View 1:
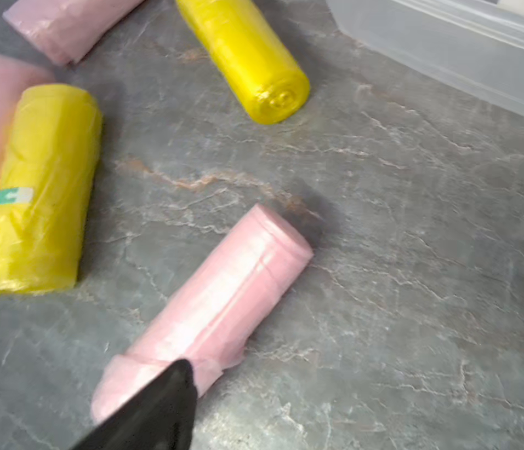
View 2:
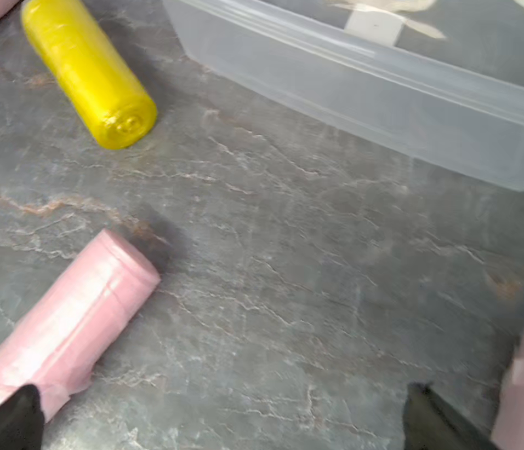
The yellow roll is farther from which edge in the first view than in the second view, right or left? Left.
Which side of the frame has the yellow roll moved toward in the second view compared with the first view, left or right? Left.
